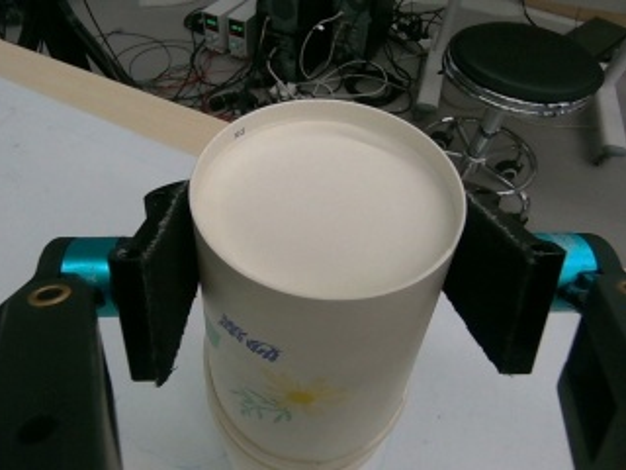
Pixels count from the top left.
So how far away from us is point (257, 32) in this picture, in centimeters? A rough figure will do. Approx. 150cm.
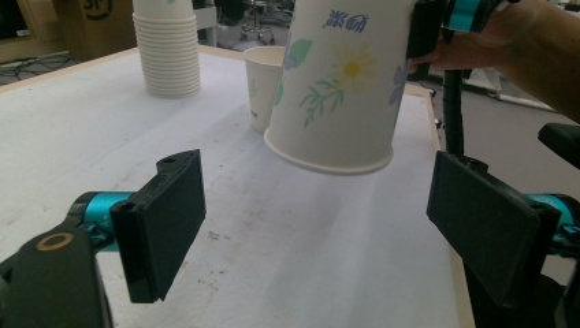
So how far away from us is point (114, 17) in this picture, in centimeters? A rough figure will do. Approx. 216cm.
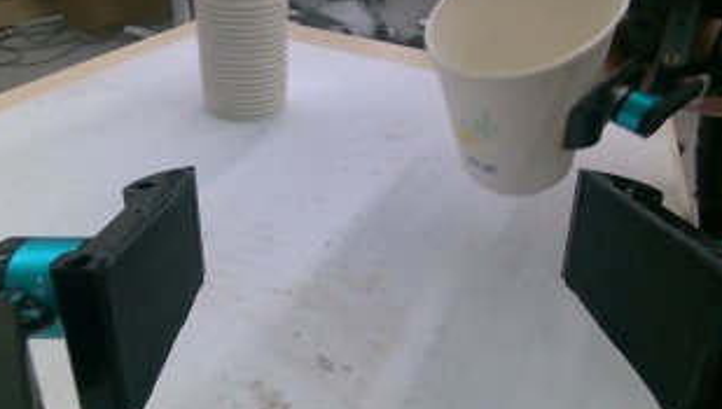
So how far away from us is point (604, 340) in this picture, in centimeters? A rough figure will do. Approx. 26cm.
